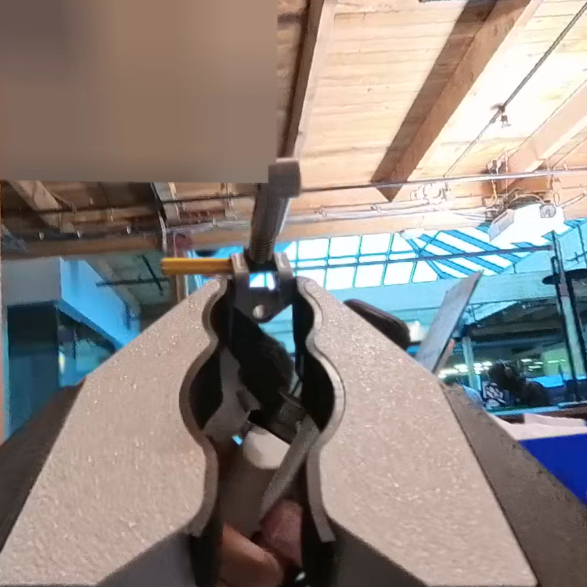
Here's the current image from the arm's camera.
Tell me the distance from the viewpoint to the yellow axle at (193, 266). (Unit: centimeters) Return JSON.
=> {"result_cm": 14.5}
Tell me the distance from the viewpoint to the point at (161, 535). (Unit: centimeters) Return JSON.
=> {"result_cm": 6.5}
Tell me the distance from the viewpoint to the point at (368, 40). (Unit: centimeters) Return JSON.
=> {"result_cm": 393.0}
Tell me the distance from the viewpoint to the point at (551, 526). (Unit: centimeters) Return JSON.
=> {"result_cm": 7.0}
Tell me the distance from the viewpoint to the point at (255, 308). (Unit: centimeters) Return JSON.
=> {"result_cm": 14.6}
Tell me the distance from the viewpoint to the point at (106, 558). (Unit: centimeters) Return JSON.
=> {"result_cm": 6.2}
